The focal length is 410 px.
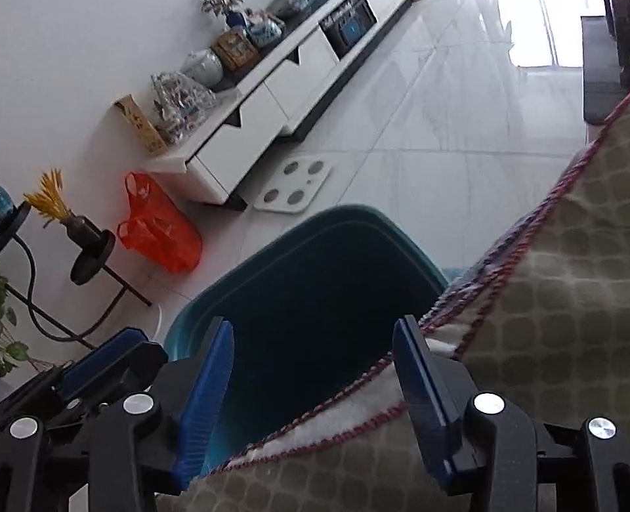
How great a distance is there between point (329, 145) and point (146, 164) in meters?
0.763

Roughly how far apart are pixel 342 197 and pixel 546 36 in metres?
1.234

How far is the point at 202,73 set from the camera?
5.146 feet

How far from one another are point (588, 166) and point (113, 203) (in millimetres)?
1663

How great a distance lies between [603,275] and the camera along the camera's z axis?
0.104 metres

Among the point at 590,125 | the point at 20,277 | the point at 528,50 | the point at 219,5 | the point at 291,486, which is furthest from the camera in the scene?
the point at 219,5

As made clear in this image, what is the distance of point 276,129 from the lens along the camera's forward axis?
1647 millimetres

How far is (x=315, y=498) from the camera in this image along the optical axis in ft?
0.382

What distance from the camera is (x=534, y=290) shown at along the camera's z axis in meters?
0.111

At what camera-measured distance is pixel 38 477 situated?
2.09 inches

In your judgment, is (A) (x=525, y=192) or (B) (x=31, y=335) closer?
(A) (x=525, y=192)

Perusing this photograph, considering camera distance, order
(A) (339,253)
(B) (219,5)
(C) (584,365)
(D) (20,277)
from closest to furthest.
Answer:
1. (C) (584,365)
2. (A) (339,253)
3. (D) (20,277)
4. (B) (219,5)

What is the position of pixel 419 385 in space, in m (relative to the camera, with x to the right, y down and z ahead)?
(0.024, 0.031, 0.090)

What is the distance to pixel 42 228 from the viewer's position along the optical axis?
4.172 feet

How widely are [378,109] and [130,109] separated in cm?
104.3

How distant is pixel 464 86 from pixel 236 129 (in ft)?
3.093

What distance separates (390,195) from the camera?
50.10 inches

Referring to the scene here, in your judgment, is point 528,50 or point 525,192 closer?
point 525,192

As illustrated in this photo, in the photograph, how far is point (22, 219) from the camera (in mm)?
1070

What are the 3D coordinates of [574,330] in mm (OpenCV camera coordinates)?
(77, 24, 101)

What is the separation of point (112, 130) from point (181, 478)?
1675 millimetres

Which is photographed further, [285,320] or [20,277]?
[20,277]

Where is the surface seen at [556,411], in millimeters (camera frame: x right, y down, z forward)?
(71, 47, 97)
